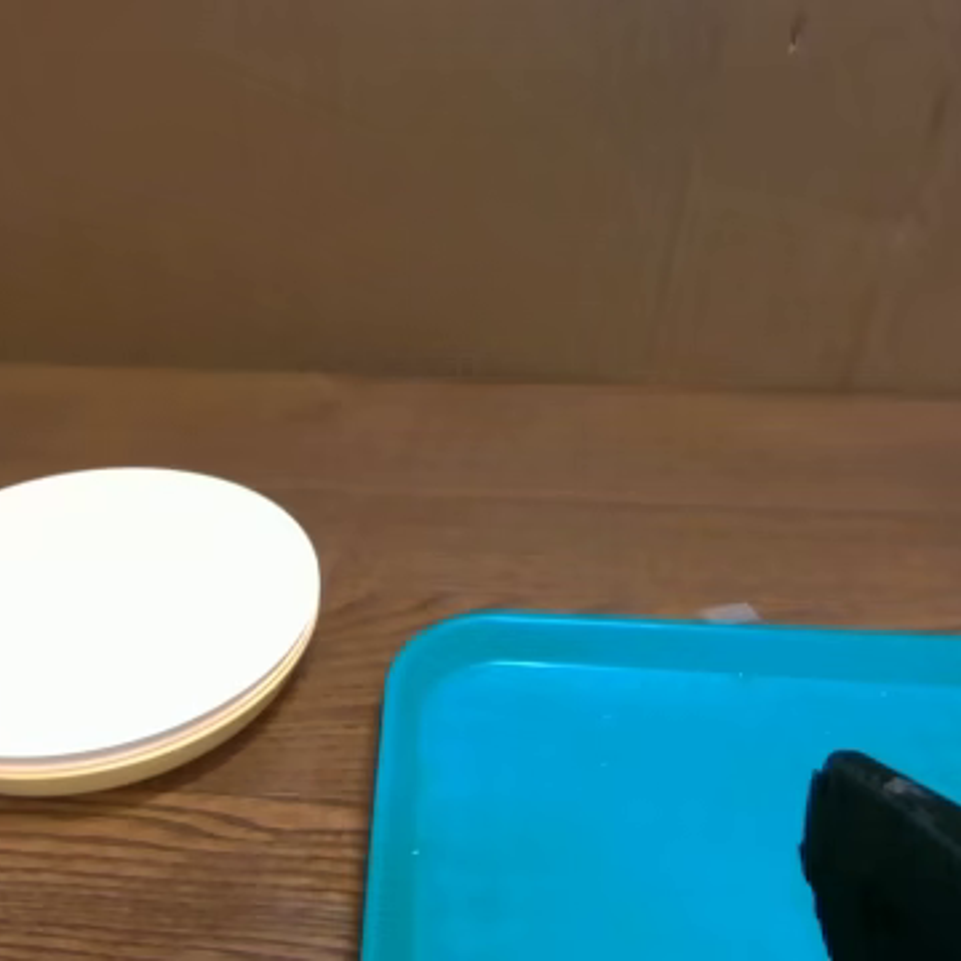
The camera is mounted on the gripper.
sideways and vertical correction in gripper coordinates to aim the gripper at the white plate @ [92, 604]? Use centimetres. 13.0 cm left; 14.2 cm down
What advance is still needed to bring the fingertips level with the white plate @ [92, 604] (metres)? 0.245 m
